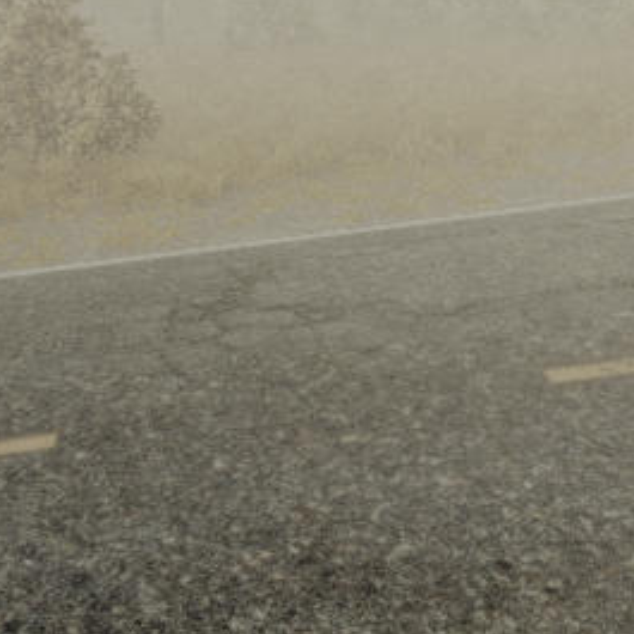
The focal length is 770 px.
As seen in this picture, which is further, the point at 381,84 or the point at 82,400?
the point at 381,84

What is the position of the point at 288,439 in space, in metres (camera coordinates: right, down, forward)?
(-0.27, 0.91, 6.24)

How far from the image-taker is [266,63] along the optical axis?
772 inches

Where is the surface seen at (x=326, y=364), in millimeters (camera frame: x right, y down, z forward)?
(38, 381, 7102)

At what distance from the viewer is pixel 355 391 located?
6.74m

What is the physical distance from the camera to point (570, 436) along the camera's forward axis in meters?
6.22

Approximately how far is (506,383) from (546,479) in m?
1.09

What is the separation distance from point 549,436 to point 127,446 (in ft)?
10.5

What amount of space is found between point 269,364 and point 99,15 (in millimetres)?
23925

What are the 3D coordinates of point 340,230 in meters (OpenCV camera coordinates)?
(0.26, -1.15, 9.92)

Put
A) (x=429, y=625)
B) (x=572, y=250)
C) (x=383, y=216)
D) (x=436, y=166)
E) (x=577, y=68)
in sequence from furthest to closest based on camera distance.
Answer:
1. (x=577, y=68)
2. (x=436, y=166)
3. (x=383, y=216)
4. (x=572, y=250)
5. (x=429, y=625)

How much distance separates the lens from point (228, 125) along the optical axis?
574 inches

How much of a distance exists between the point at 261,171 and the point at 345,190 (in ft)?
4.47

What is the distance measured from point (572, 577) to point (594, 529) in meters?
0.43

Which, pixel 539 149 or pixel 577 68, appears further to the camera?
pixel 577 68

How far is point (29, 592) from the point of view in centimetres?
501

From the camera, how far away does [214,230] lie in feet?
34.5

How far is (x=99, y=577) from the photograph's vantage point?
5.11 m

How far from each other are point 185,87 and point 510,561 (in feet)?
44.9

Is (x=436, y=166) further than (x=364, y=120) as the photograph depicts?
No

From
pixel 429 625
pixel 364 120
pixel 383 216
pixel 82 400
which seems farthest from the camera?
pixel 364 120

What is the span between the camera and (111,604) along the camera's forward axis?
4.96m

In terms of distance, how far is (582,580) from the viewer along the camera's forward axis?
5.16 metres
